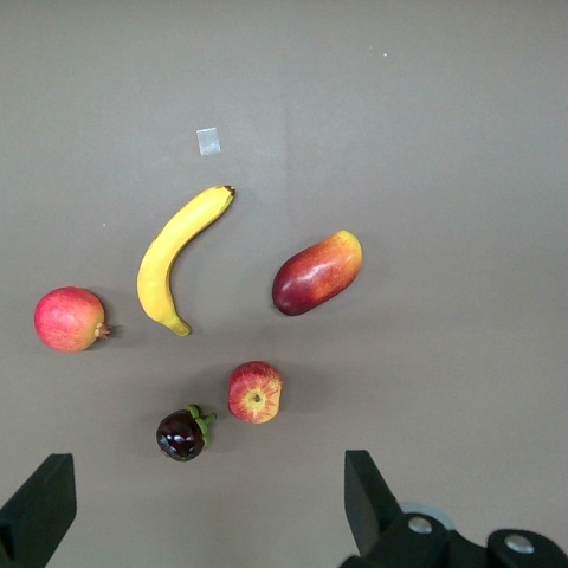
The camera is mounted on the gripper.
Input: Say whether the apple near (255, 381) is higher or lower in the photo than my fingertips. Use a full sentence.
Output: In the photo, the apple near (255, 381) appears higher than the fingertips.
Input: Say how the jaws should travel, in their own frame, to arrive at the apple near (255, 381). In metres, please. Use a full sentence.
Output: Move the gripper 0.025 m to the right, 0.075 m down and 0.356 m forward.
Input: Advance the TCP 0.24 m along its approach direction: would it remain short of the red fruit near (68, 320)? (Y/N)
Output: Y
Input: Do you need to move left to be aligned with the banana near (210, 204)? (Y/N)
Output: Y
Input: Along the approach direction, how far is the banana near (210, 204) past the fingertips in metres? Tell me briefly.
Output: Close to 0.372 m.
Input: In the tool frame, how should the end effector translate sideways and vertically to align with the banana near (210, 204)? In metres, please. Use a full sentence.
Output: Move the gripper 0.026 m to the left and 0.127 m up.
